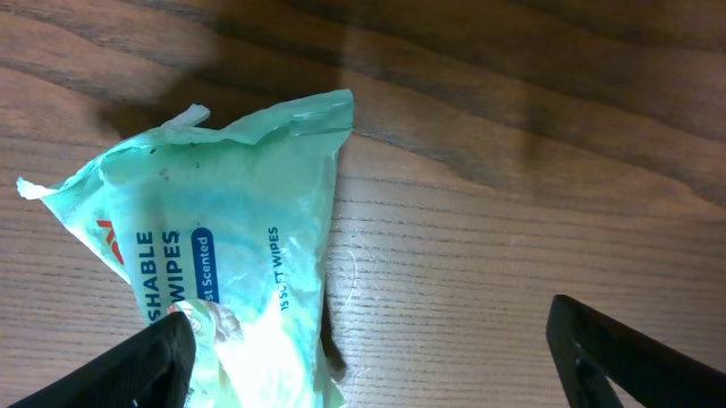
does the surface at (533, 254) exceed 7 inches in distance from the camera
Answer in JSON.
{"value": false}
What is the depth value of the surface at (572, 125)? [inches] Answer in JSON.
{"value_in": 4.6}
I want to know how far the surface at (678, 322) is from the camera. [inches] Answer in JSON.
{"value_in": 6.0}
